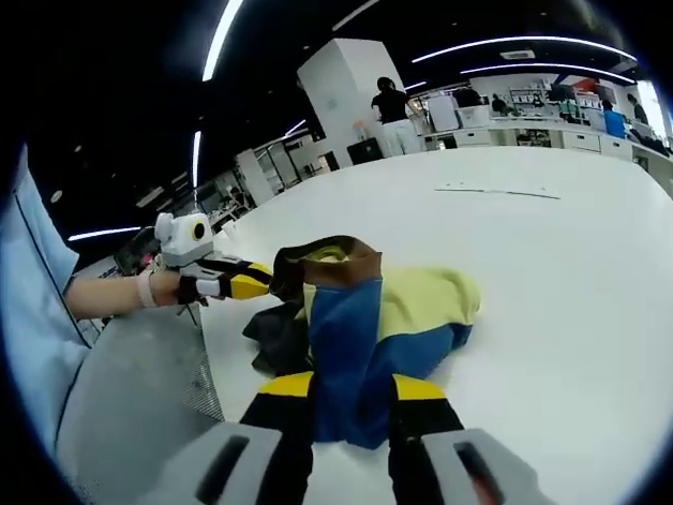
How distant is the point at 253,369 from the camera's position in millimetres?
226

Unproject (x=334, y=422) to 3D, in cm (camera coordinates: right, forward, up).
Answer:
(-0.3, 13.5, -12.7)

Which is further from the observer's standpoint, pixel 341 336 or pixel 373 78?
pixel 373 78

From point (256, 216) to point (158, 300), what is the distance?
1.089 metres

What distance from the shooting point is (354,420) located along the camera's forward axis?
0.345ft

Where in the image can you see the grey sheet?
(133, 402)

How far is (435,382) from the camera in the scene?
13.9cm

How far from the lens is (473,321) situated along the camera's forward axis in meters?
0.152

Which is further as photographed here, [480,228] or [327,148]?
[327,148]

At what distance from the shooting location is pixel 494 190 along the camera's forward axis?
0.370 m

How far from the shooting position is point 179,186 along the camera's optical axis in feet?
15.778

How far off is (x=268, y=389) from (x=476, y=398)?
0.453 feet

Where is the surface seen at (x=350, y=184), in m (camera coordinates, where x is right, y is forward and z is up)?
(0.058, 0.904, 0.279)

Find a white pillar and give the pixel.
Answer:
[353,85]

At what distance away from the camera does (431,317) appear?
0.513 feet

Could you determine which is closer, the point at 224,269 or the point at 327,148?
the point at 224,269

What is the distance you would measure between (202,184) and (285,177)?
7.766 feet

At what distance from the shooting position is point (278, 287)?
23.6 cm

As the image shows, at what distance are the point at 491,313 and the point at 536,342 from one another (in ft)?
0.178
